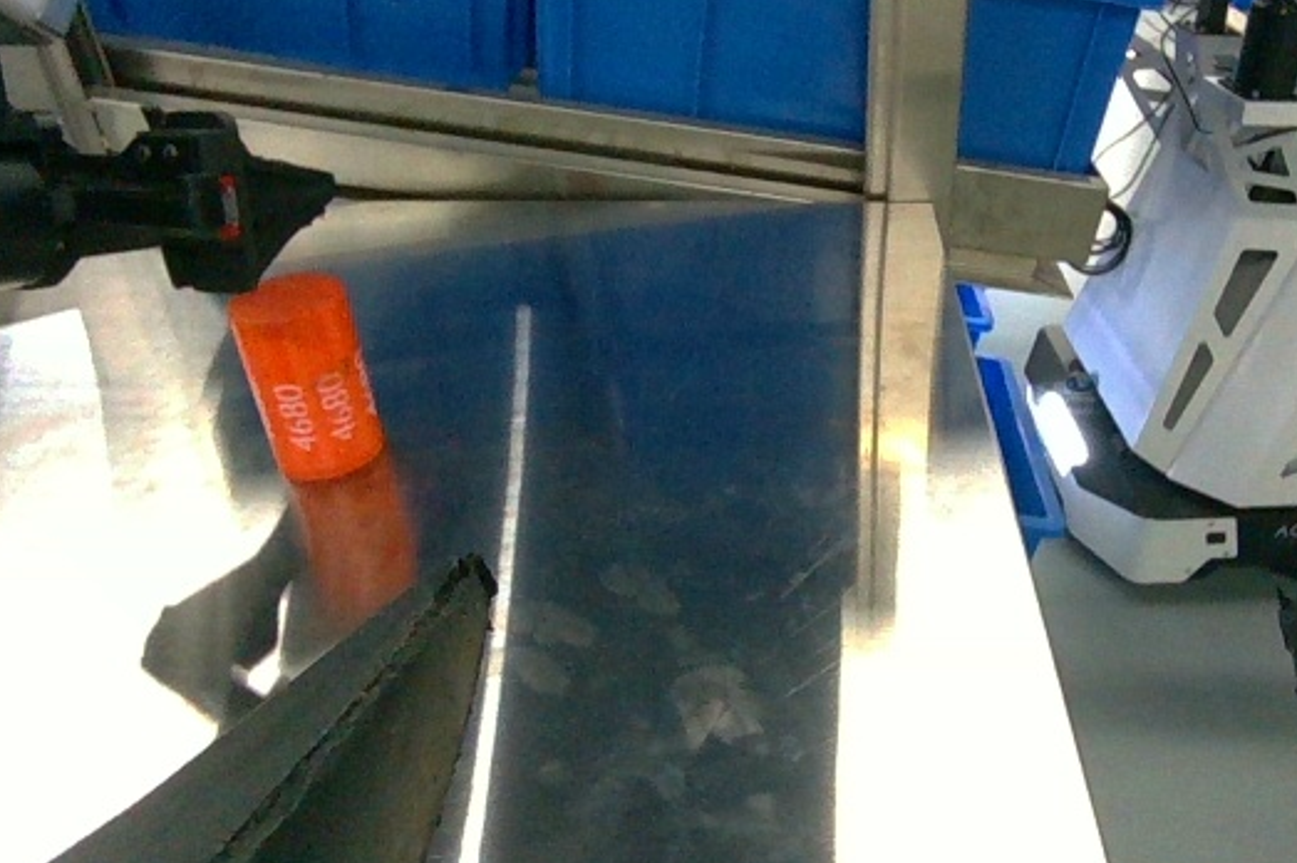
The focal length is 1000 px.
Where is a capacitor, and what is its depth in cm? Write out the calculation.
Position in the image: (313, 395)
Endpoints: (278, 275), (337, 480)
Apparent size = √((337 - 278)² + (480 - 275)²) = 213 px
True size ≈ 9.5 cm
Distance from the camera = focal length × true size / apparent size = 1000 × 9.5 / 213 = 44.6 cm
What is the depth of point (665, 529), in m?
0.42
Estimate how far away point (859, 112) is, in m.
0.79
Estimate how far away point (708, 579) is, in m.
0.40
